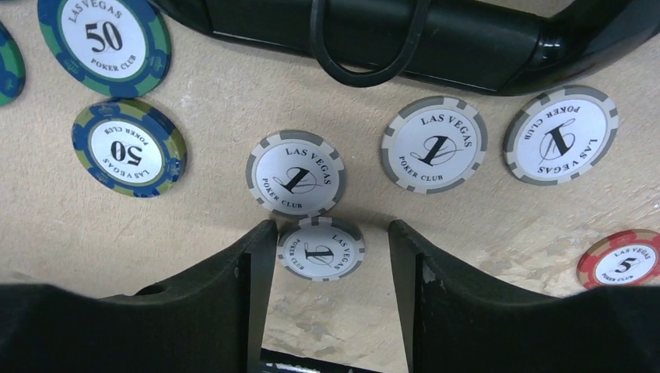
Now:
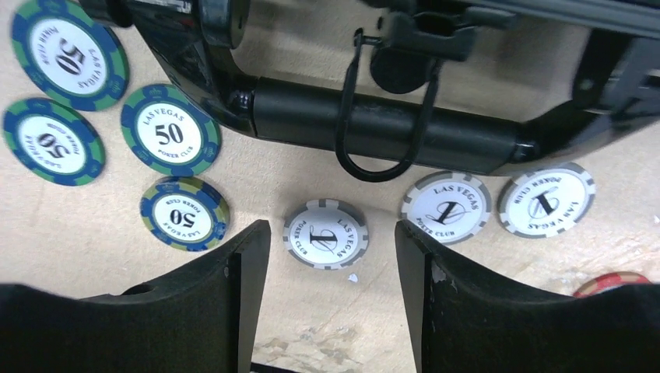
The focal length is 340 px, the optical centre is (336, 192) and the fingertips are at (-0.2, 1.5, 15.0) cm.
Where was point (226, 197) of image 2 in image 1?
[182, 129]
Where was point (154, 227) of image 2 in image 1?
[92, 164]
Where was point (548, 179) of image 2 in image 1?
[565, 109]
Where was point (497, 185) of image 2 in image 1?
[505, 117]
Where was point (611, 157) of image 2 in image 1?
[639, 82]
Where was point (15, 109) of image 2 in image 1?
out of view
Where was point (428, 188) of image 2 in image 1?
[414, 116]
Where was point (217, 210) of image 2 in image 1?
[169, 142]
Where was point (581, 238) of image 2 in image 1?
[596, 186]
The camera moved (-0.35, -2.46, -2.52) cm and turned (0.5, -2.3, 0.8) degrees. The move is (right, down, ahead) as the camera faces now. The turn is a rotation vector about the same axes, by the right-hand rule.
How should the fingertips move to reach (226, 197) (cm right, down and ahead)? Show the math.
Match in image 1: (182, 129)
Lens distortion: small
With the camera's turn undone = (182, 129) rotated by (-0.5, 2.3, -0.8) degrees = (198, 135)
Shift in y = 135 - 197 = -62 px
Pixels from centre = 135 - 192 = -57 px
Depth = (focal length × move down - pixels from centre × move ahead) / shift = (340 × (-2.46) - (-57) × (-2.52)) / (-62) = (-836.4 - 143.64) / (-62) = -980.04 / (-62) = 15.8 cm
Right of the camera = (x - centre x) × depth / focal length = (226 - 336) × 15.8 / 340 = -5.1 cm
Down from the camera = (y - centre y) × depth / focal length = (197 - 192) × 15.8 / 340 = 0.2 cm
Offset = (right, down, depth) - fingertips = (-5.1, 0.2, 15.8) - (-0.2, 1.5, 15.0) = (-4.9, -1.3, 0.8) cm
Between the fingers? maybe
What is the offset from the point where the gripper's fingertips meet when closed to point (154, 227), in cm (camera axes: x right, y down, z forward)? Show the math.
Match in image 1: (92, 164)
Lens distortion: small
With the camera's turn undone = (92, 164) rotated by (-0.5, 2.3, -0.8) degrees = (112, 171)
Shift in y = 171 - 227 = -56 px
Pixels from centre = 171 - 192 = -21 px
Depth = (focal length × move down - pixels from centre × move ahead) / shift = (340 × (-2.46) - (-21) × (-2.52)) / (-56) = (-836.4 - 52.92) / (-56) = -889.32 / (-56) = 15.9 cm
Right of the camera = (x - centre x) × depth / focal length = (154 - 336) × 15.9 / 340 = -8.5 cm
Down from the camera = (y - centre y) × depth / focal length = (227 - 192) × 15.9 / 340 = 1.6 cm
Offset = (right, down, depth) - fingertips = (-8.5, 1.6, 15.9) - (-0.2, 1.5, 15.0) = (-8.3, 0.1, 0.9) cm
Between the fingers? no
